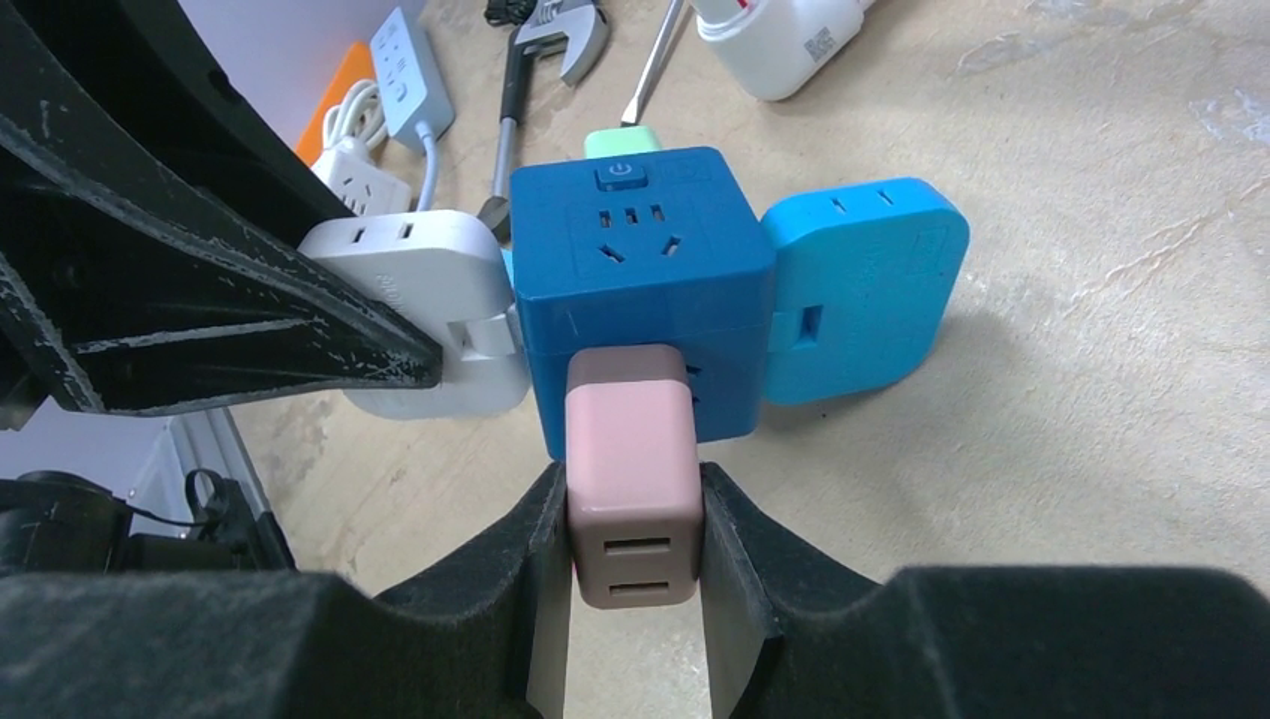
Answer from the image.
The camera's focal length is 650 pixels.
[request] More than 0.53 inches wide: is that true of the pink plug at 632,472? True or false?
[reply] True.
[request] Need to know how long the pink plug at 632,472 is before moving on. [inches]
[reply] 2.1 inches.
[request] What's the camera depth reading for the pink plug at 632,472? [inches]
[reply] 4.7 inches.
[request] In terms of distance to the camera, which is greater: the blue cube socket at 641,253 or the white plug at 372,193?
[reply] The white plug.
